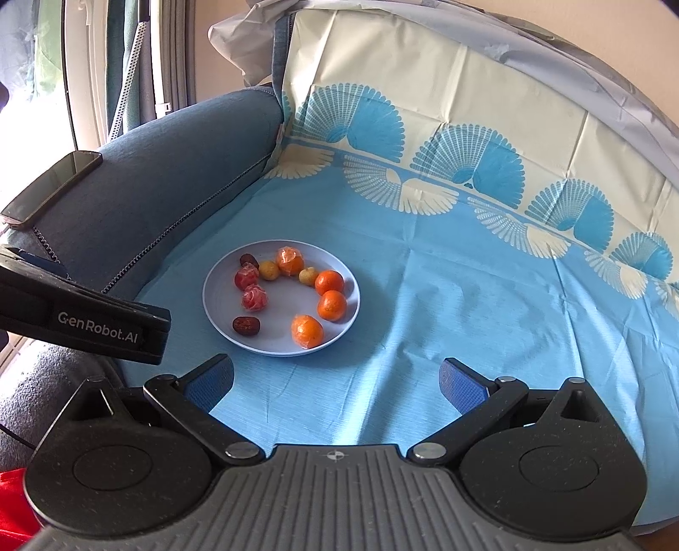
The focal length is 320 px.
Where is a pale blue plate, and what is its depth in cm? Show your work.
Position in the image: (216, 305)
Endpoints: (202, 300), (360, 295)
Apparent size = √((360 − 202)² + (300 − 295)²) = 158 px
Real size ≈ 19.5 cm
Depth = focal length × real size ÷ apparent size = 320 × 19.5 ÷ 158 = 39.5 cm
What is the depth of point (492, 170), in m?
0.620
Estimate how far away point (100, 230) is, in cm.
29.8
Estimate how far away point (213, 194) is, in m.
0.504
